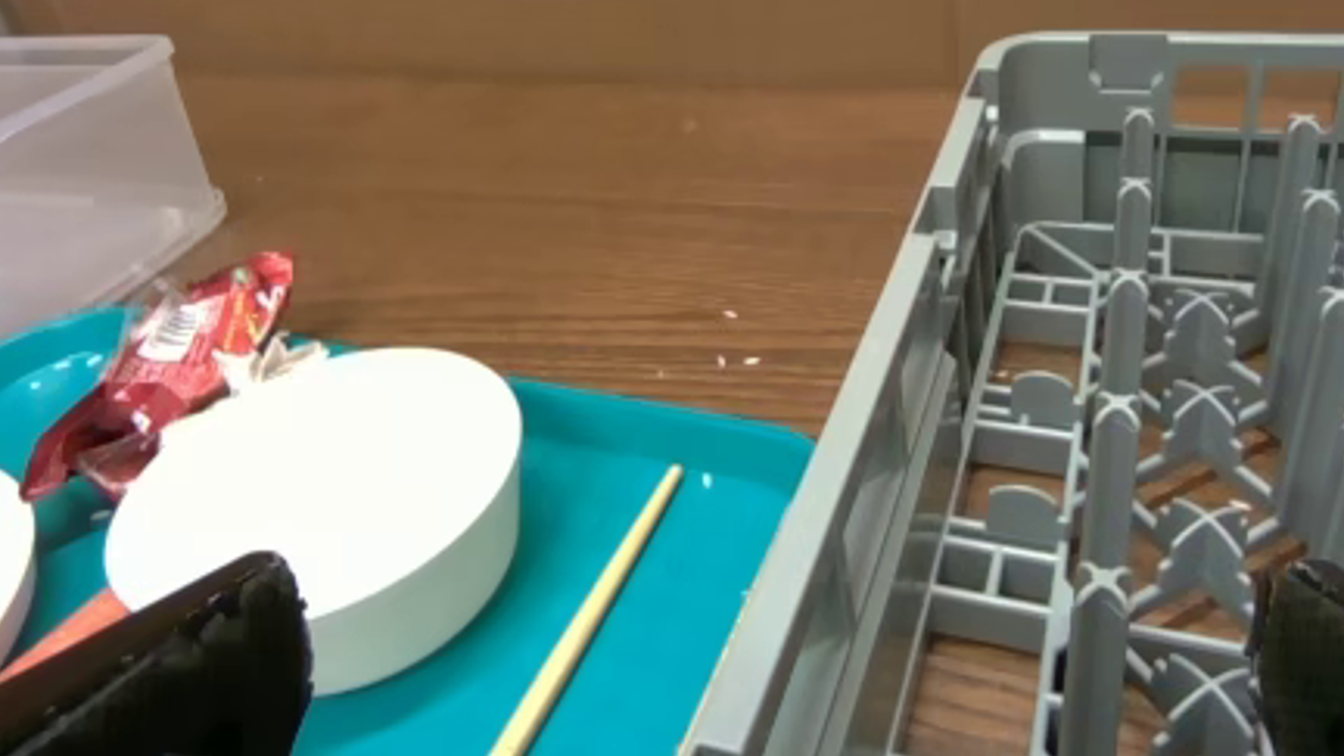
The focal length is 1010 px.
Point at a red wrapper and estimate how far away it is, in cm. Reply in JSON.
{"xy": [213, 322], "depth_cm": 42.4}
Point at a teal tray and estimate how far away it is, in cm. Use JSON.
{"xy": [393, 738], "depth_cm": 27.6}
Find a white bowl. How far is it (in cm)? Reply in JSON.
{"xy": [343, 468], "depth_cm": 30.7}
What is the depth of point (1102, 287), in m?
0.397
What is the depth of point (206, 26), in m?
0.818
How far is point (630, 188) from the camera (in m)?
0.562
